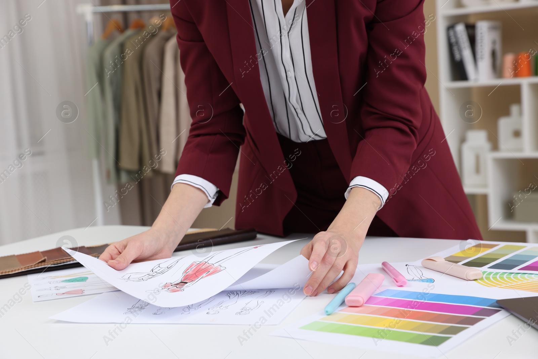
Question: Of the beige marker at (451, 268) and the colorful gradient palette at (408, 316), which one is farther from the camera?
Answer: the beige marker

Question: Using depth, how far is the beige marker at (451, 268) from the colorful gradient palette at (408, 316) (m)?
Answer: 0.167 m

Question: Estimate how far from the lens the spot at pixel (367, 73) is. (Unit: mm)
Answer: 1244 mm

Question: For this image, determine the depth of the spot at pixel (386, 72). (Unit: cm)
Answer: 118.6 cm

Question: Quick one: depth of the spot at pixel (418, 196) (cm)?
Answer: 130.4 cm

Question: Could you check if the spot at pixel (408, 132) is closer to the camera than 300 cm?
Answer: yes

